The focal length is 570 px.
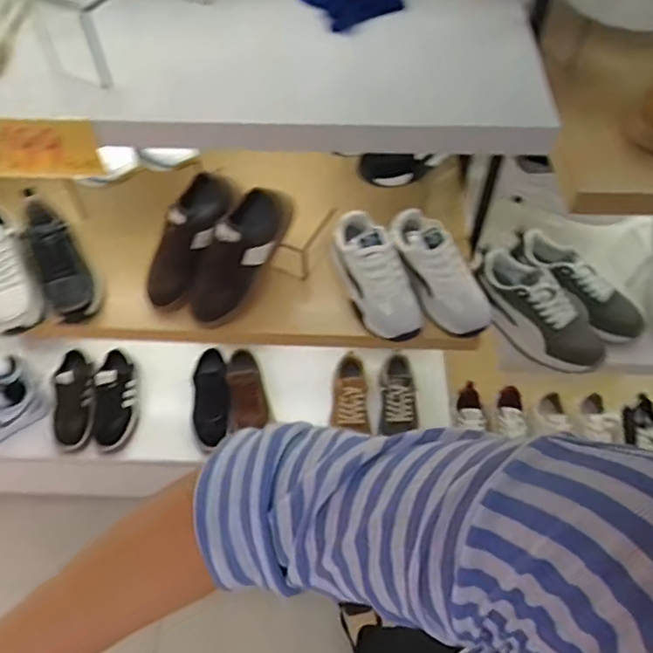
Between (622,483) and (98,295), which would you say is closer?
(622,483)

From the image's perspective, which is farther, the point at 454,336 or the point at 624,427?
the point at 624,427

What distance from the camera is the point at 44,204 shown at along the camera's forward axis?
3.460 feet

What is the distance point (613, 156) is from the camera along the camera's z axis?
856 millimetres

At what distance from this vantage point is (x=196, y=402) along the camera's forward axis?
1365 mm

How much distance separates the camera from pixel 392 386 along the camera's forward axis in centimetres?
132.9

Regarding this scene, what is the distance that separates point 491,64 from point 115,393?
1.061 metres

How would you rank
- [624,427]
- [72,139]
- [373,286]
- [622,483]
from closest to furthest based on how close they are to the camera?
[622,483] < [72,139] < [373,286] < [624,427]

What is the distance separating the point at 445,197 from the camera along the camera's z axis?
3.636 ft

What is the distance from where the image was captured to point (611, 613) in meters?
0.186

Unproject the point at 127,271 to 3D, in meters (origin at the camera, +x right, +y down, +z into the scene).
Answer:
(-0.371, -0.102, 1.064)

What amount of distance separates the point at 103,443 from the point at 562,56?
3.994 ft

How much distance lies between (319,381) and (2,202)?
0.953 metres

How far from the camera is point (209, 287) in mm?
975

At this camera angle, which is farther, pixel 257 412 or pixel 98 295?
pixel 257 412

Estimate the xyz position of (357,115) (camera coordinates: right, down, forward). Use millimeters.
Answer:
(66, -447, 1213)

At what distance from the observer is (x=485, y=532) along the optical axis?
226 millimetres

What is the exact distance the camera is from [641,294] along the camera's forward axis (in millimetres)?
1110

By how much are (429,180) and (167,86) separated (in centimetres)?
50.3

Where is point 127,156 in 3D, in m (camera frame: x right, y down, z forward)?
(-0.345, -0.295, 0.993)

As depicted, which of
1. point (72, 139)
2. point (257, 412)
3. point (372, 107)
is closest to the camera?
point (72, 139)

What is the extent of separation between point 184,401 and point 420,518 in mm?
1186

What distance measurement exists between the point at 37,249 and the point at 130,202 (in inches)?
7.63
